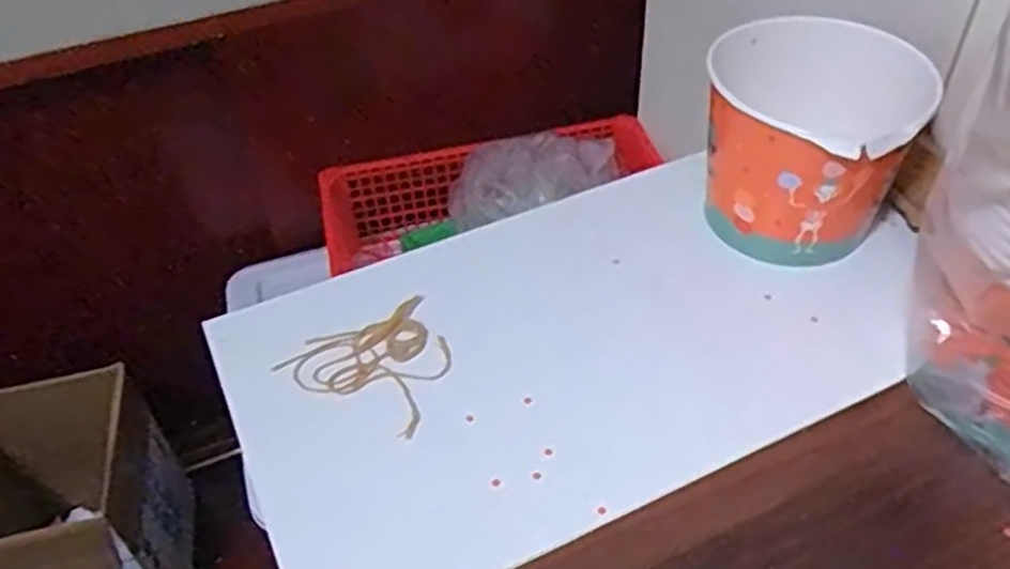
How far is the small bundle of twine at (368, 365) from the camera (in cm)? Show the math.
Opposite edges: (275, 365), (411, 439)
Real size ≈ 11.0 cm
Apparent size = √((411 - 275)² + (439 - 365)²) = 155 px
Focal length ≈ 820 px
Distance from the camera = focal length × real size / apparent size = 820 × 11.0 / 155 = 58.2 cm
